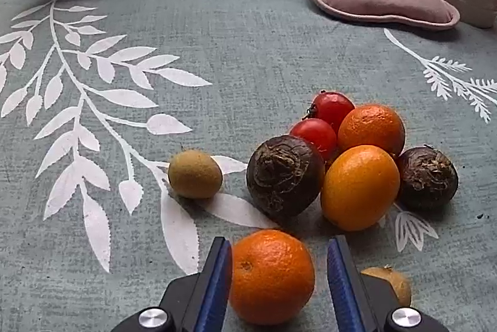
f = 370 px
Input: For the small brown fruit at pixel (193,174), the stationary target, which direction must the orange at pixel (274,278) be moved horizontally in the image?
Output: left
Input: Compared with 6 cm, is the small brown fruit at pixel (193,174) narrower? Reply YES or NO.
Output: YES
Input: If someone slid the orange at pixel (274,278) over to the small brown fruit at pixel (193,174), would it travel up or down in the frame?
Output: up
